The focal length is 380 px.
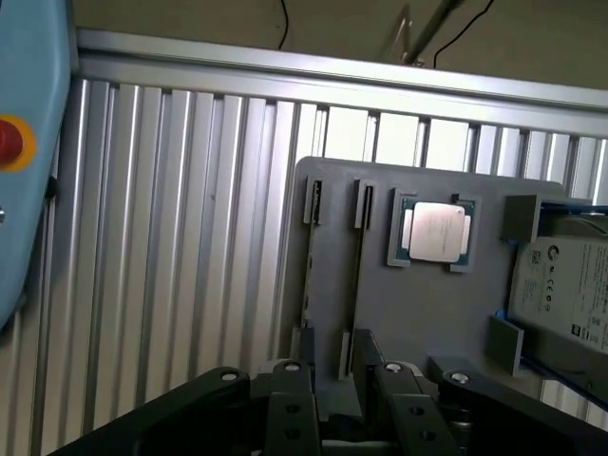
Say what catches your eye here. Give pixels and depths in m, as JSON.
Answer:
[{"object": "ram", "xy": [358, 275], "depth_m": 0.279}, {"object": "grey holder plate", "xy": [418, 314], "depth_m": 0.288}, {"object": "hard drive", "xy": [570, 286], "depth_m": 0.224}, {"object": "CPU", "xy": [434, 233], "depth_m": 0.272}]

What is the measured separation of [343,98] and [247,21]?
100.5cm

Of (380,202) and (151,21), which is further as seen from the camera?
(151,21)

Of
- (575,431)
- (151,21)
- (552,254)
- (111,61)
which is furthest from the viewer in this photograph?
(151,21)

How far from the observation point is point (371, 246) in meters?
0.284

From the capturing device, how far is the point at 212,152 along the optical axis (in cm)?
29.3

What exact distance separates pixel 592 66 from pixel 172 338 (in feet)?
4.839

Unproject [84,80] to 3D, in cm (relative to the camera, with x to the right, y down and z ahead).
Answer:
(-16.8, -11.6, 28.3)

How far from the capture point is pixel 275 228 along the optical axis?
29.2 cm

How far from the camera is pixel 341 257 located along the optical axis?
0.936ft

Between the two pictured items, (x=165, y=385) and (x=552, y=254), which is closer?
(x=552, y=254)

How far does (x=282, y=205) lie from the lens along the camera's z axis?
0.956 feet

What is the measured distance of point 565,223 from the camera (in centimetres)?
23.3

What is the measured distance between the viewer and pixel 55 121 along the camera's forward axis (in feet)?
0.807

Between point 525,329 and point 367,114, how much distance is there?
0.194 meters

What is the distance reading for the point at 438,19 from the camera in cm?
55.3

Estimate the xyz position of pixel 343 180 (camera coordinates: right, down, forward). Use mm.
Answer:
(30, -39, 283)

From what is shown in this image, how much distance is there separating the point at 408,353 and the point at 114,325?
0.761 ft
